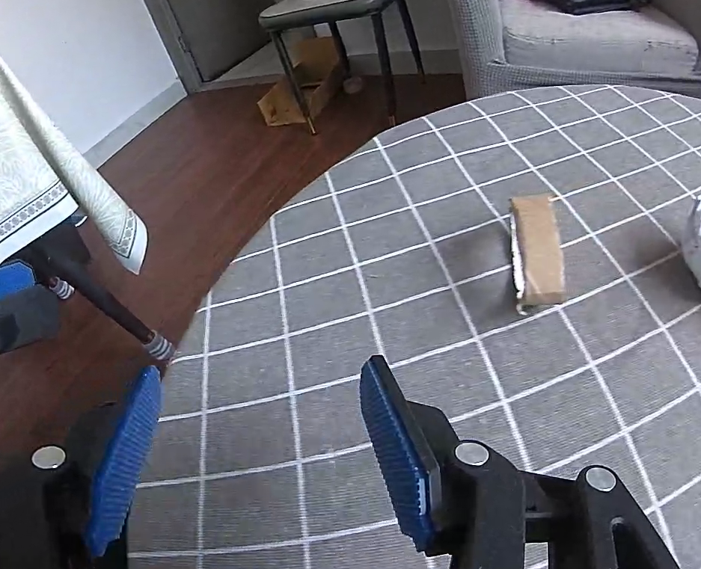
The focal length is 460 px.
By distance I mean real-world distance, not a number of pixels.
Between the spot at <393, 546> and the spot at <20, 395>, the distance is 1169 millimeters.
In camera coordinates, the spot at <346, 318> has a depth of 214 millimeters.
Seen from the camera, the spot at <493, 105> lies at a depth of 312 millimeters.
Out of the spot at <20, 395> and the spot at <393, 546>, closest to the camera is the spot at <393, 546>.
